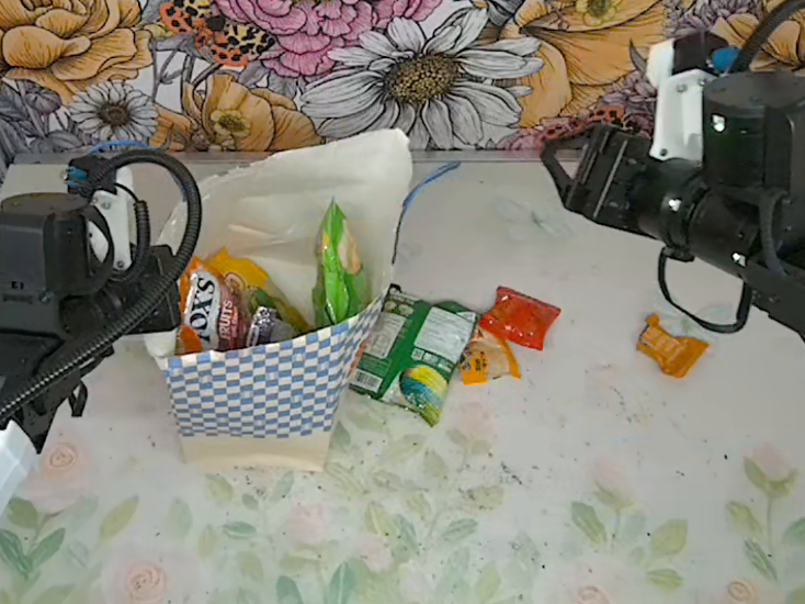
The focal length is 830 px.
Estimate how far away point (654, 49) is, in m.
0.606
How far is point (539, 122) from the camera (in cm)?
124.1
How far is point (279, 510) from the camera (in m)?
0.899
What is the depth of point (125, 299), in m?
0.641
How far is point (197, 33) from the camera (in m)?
1.102
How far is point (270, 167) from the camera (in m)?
0.820
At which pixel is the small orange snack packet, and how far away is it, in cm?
(677, 357), 101.2 cm
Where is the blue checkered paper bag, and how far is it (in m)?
(278, 404), 0.781 m
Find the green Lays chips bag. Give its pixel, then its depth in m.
(339, 291), 0.844 m
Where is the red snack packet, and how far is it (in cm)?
(516, 317), 101.5 cm
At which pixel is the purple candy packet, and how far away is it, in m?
(265, 327), 0.857 m
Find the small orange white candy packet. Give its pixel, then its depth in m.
(488, 356), 1.000 m
